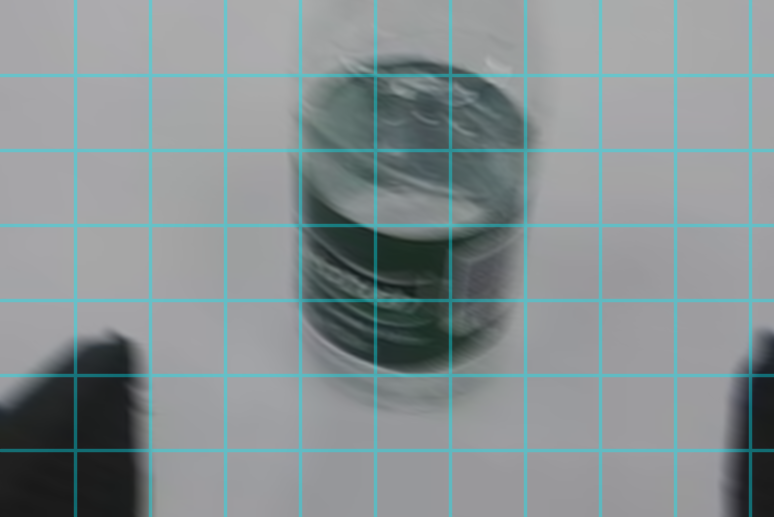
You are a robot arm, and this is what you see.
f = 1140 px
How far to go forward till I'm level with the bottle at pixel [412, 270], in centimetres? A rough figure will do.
13 cm
